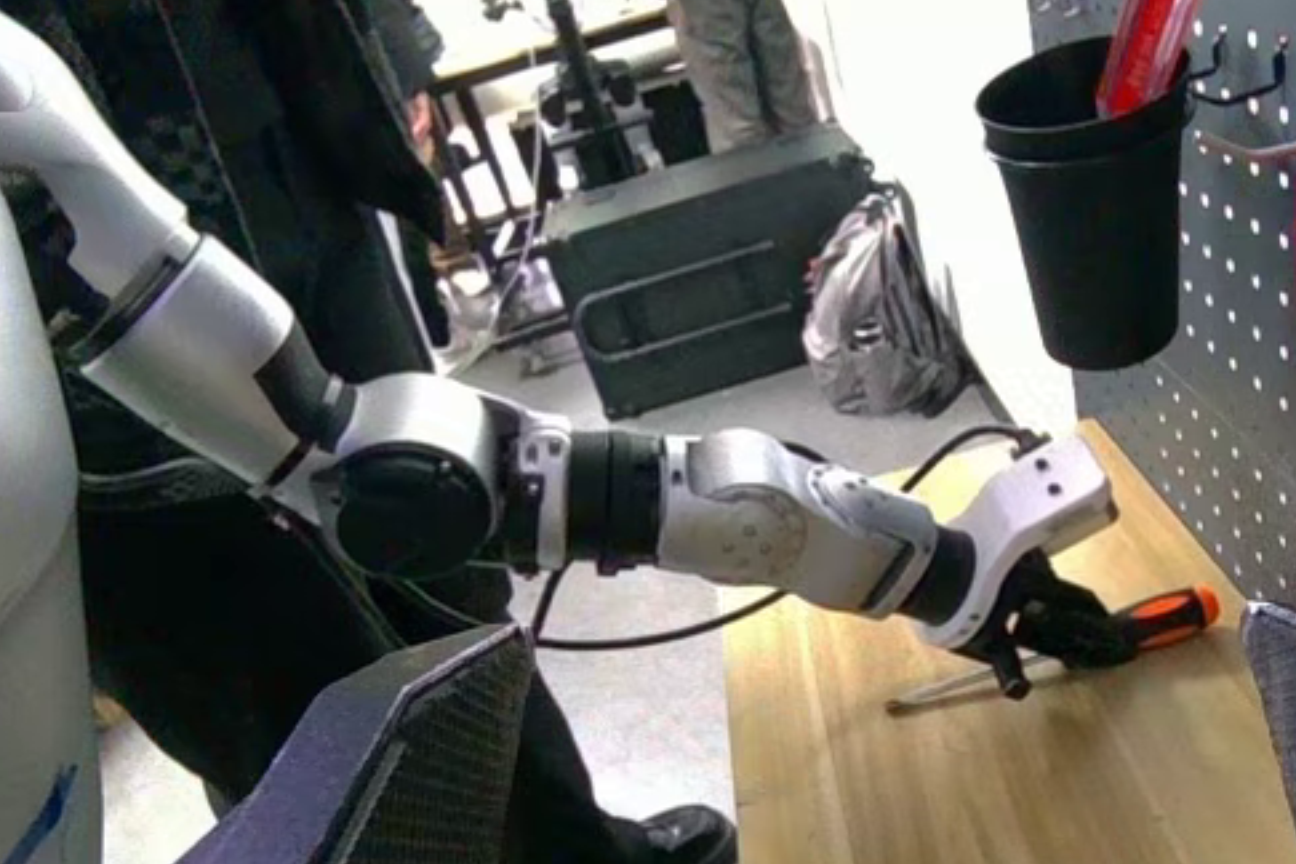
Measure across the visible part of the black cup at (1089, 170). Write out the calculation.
Real size ≈ 13.3 cm
Edge pixels: (1077, 43), (1110, 369)
Apparent size = √((1110 − 1077)² + (369 − 43)²) = 328 px
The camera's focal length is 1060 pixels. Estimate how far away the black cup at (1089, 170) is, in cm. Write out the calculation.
Distance from the camera = focal length × real size ÷ apparent size = 1060 × 13.3 ÷ 328 = 43.0 cm
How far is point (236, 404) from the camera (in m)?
0.366
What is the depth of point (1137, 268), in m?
0.420
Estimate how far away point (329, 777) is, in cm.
7.0
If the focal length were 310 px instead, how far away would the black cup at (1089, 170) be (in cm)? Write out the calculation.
Distance from the camera = focal length × real size ÷ apparent size = 310 × 13.3 ÷ 328 = 12.6 cm
